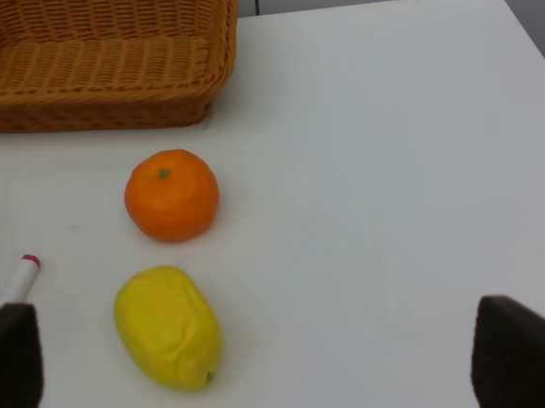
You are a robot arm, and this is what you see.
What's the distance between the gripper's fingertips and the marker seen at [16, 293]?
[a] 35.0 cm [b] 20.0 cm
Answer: a
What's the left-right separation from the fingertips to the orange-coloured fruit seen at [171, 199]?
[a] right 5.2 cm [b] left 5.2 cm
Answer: b
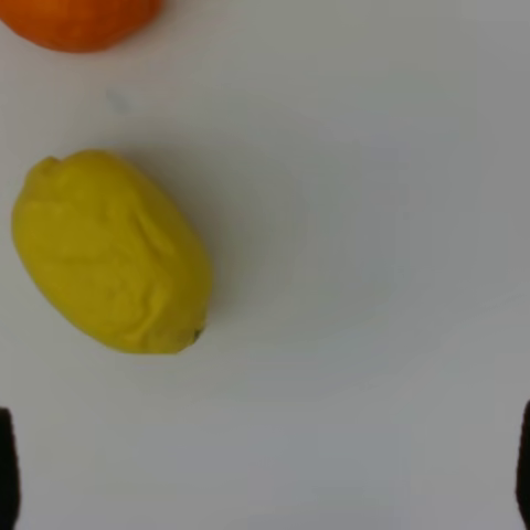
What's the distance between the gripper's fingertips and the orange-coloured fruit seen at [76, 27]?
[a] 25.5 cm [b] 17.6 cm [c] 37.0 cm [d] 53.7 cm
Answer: b
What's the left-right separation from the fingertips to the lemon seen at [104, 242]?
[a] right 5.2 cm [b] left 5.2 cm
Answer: b
